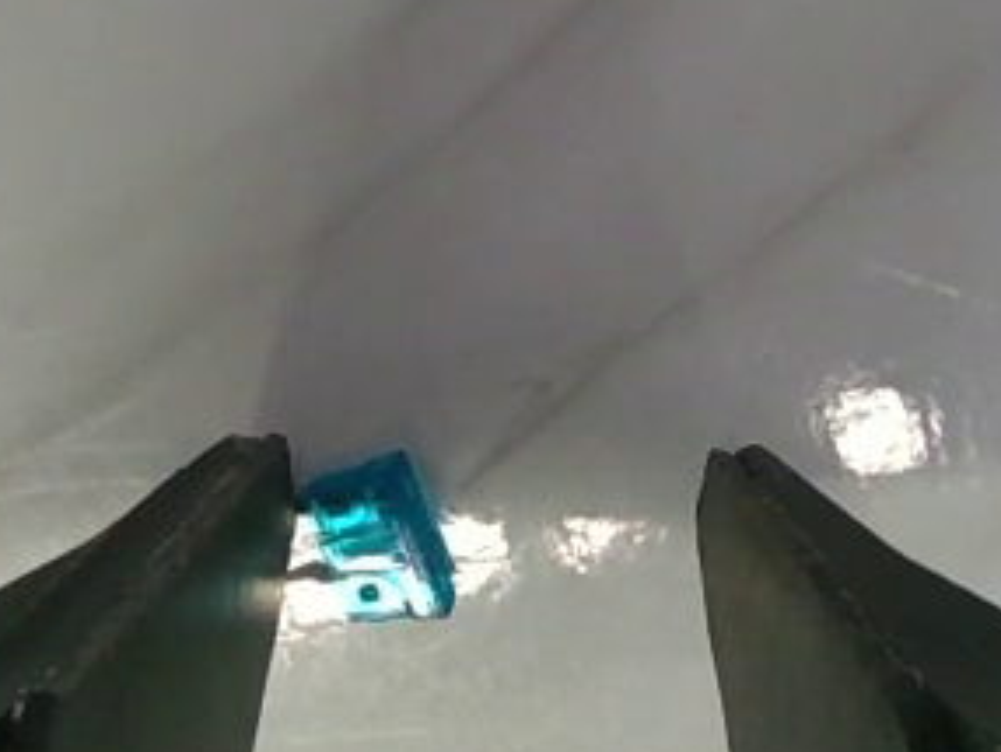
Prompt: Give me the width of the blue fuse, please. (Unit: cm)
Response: about 1.3 centimetres

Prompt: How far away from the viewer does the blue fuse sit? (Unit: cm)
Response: about 15.1 centimetres

